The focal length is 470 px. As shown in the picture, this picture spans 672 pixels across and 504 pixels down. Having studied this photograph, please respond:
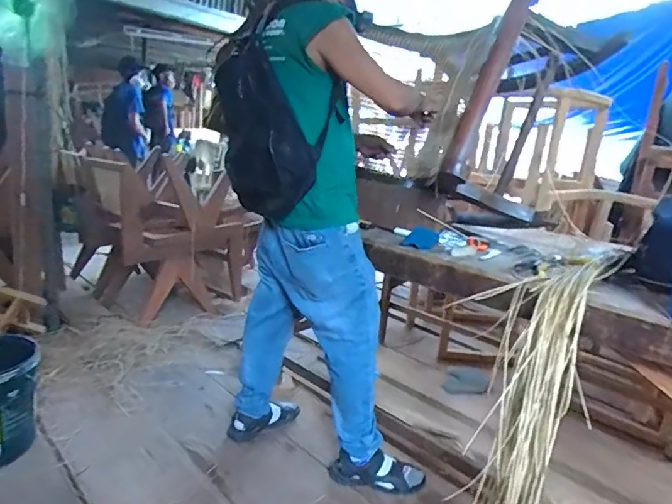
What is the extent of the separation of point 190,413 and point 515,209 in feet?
4.308

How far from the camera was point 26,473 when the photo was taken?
1.444 m

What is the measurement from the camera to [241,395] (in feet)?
5.520

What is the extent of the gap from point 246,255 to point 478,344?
1466 millimetres

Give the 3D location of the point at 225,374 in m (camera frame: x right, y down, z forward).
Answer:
(-0.476, 0.528, 2.029)

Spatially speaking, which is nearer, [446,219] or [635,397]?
[446,219]

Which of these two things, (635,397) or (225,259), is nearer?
(635,397)

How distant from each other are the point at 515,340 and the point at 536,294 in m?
0.113

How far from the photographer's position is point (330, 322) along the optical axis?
1.459 meters

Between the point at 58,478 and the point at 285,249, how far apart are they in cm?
99.6

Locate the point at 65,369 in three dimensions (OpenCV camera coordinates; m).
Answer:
(-1.156, 0.503, 2.004)

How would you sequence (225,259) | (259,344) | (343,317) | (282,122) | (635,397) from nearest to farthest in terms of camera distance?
(282,122) < (343,317) < (259,344) < (635,397) < (225,259)

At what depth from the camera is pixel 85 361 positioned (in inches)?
80.65

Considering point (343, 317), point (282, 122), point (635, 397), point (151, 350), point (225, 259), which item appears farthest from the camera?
point (225, 259)

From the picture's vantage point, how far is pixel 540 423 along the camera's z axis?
97.3 centimetres

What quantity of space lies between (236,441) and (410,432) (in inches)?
23.52

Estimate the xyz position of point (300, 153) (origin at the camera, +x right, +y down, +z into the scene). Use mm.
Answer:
(-99, -278, 1333)

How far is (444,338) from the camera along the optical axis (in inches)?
91.42

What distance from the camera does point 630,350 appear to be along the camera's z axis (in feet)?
3.254

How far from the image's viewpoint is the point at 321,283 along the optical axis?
1428 millimetres

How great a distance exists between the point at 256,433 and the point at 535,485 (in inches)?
38.83

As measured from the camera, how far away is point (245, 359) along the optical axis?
165.1 cm
